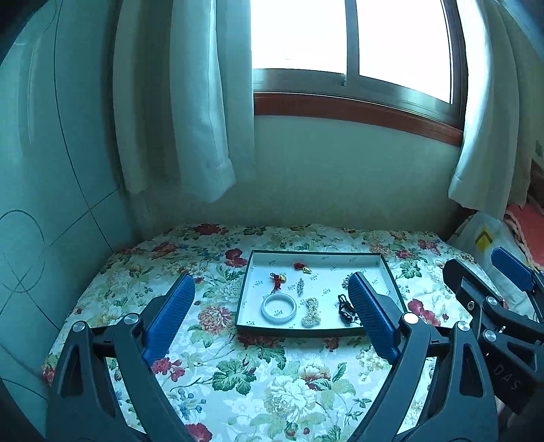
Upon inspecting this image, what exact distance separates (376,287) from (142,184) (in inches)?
27.54

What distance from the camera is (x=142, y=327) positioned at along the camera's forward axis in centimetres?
6.7

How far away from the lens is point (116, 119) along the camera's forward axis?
42.8 cm

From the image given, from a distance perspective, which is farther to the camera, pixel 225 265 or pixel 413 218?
pixel 413 218

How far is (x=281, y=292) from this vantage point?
0.423m

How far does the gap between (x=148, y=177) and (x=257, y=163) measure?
1.136 feet

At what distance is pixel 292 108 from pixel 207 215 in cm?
45.8

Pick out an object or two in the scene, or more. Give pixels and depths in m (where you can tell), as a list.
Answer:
- white bangle (279, 308)
- tiled wall (51, 170)
- floral-covered table (272, 374): 0.268 m
- shallow white tray (253, 269): 0.485 m

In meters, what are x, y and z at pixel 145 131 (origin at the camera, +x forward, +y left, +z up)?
(0.490, 0.367, 0.255)

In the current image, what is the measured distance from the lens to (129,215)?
683 mm

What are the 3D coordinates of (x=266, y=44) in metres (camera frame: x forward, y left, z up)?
(0.550, 0.019, 0.623)

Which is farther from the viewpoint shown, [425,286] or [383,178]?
[383,178]

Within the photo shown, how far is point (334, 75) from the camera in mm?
594

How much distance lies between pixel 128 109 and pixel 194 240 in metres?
0.443

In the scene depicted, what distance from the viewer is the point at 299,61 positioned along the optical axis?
582 mm

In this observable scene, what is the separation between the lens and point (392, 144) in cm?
57.7

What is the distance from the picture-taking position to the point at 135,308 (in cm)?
35.7

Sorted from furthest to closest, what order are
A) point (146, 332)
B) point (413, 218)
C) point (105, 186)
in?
point (413, 218), point (105, 186), point (146, 332)
